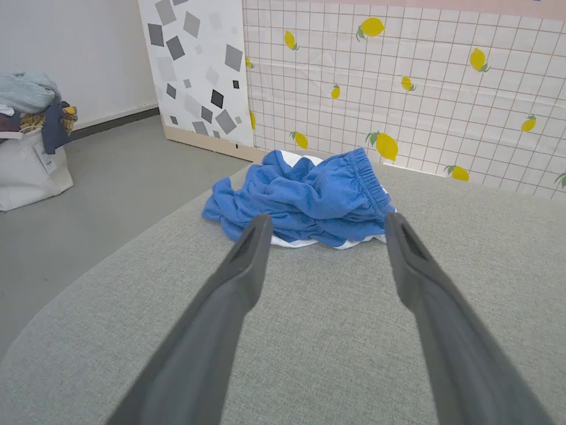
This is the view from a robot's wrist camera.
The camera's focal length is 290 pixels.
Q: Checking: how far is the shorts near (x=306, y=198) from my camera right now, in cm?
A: 27.9 cm, roughly.
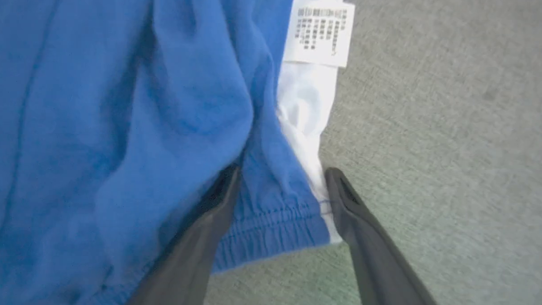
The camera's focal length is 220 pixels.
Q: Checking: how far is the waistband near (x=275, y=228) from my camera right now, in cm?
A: 9.7 cm, roughly.
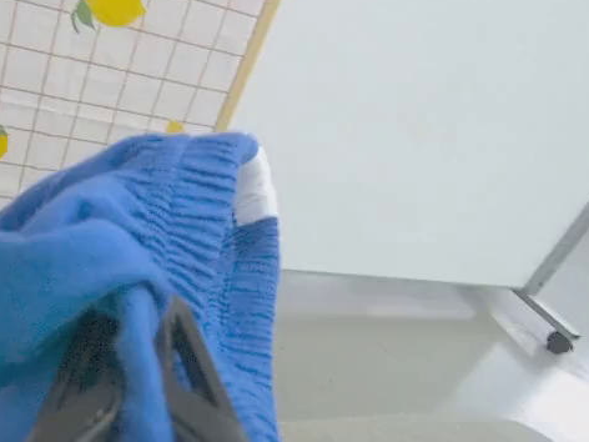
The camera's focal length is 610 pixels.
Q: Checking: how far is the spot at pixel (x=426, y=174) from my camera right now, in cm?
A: 139.9 cm, roughly.
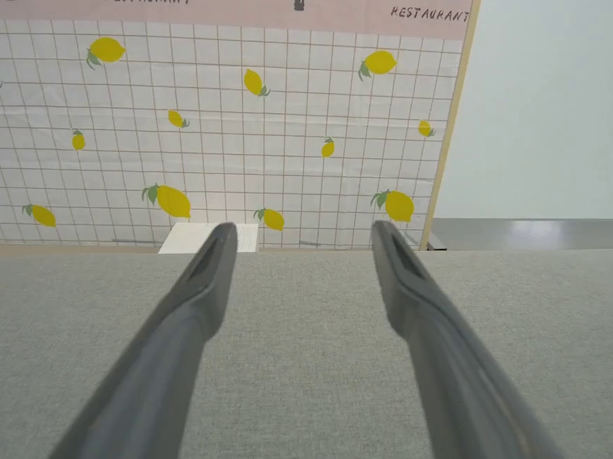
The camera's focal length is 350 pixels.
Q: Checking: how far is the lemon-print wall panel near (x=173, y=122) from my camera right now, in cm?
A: 76.8 cm, roughly.
